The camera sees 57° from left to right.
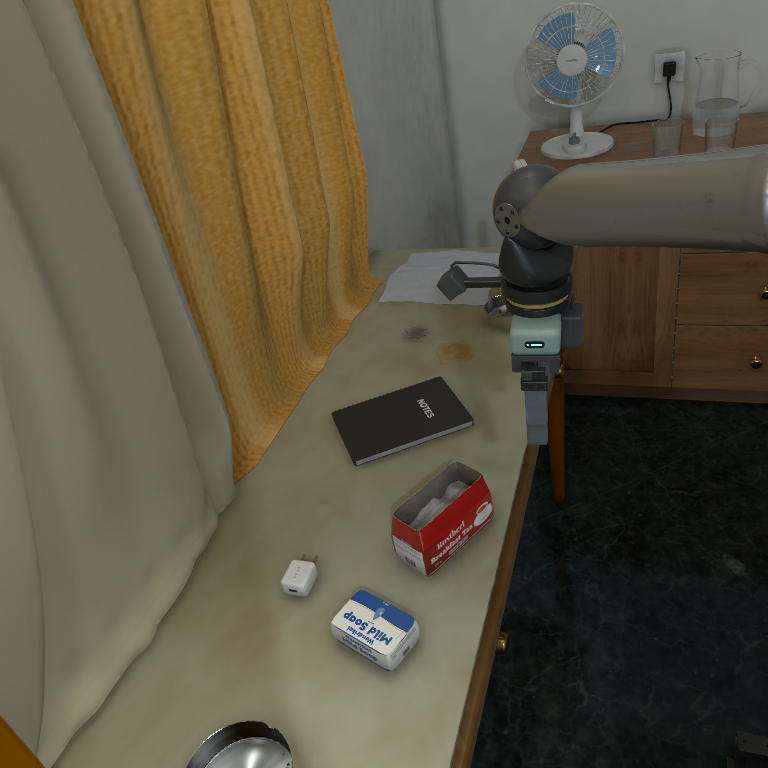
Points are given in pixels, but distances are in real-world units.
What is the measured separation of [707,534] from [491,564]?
1.192 metres

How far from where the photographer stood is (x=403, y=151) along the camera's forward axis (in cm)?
201.9

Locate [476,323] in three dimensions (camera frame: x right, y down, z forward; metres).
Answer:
(0.187, -0.123, 1.437)

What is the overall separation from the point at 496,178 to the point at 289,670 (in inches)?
79.46

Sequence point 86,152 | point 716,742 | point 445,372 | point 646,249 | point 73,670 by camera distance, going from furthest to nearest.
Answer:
point 646,249 > point 716,742 > point 445,372 > point 73,670 > point 86,152

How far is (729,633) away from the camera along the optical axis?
1.634m

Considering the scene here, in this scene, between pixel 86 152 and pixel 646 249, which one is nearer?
pixel 86 152

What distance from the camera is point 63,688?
821 millimetres

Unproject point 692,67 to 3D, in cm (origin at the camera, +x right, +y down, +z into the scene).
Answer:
(91.7, -94.0, 210.9)

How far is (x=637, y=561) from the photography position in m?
1.842

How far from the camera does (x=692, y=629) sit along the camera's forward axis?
5.442 ft

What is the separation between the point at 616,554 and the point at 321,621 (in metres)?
1.199

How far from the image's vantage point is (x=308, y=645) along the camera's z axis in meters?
0.878

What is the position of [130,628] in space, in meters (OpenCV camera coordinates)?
(-0.321, 0.309, 0.898)

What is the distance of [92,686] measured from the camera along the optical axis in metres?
0.844

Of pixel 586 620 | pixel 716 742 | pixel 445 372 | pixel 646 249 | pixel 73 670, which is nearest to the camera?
pixel 73 670

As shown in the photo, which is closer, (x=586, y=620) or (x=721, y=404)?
(x=586, y=620)

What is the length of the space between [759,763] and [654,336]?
122.1 centimetres

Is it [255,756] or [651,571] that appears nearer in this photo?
[255,756]

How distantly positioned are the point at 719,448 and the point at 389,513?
4.827 feet

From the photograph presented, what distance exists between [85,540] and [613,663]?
1265 mm

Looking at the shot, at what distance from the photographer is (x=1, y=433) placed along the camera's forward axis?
2.166ft

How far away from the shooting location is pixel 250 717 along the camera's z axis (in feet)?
2.664
